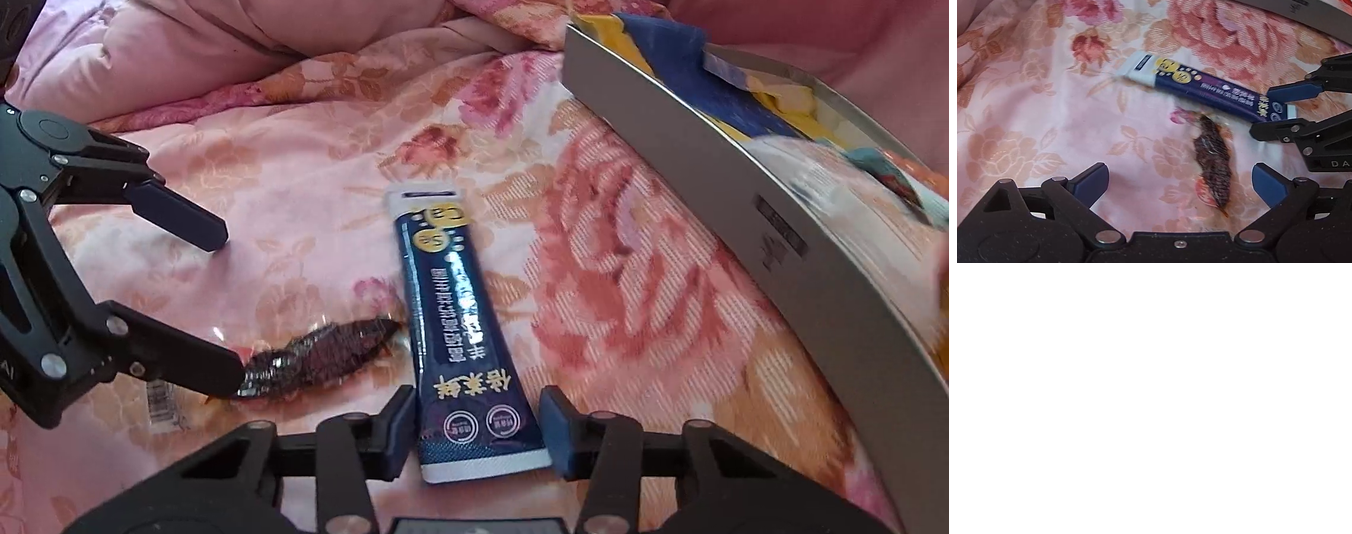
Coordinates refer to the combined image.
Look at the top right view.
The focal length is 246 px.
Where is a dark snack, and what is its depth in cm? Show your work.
Location: (1212, 153)
Edges: (1201, 170), (1229, 160)
Span in pixels = √((1229 - 1201)² + (170 - 160)²) = 30 px
Actual span ≈ 2.3 cm
Distance = focal length · actual span / span in pixels = 246 · 2.3 / 30 = 18.9 cm
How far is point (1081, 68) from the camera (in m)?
0.22
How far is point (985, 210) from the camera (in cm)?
6.1
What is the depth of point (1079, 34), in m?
0.24
